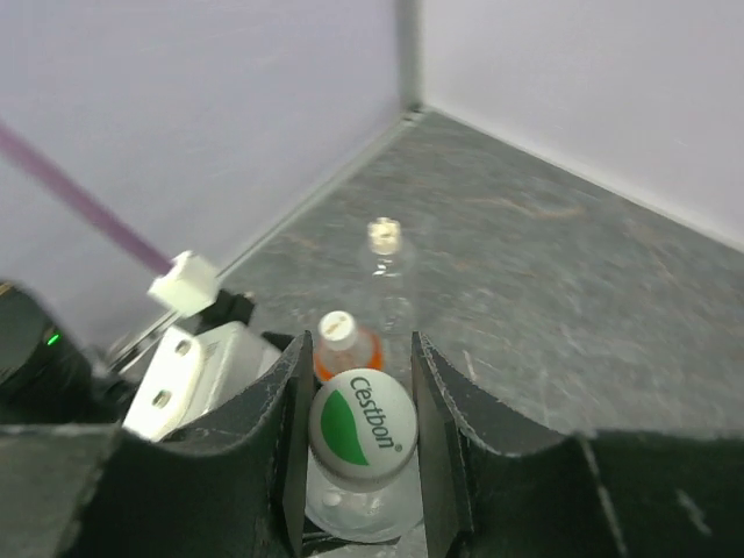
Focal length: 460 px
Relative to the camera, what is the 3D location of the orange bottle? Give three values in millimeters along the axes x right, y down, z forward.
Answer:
(-20, 56, 387)
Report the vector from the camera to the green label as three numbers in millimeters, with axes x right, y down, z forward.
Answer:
(-9, 37, 122)
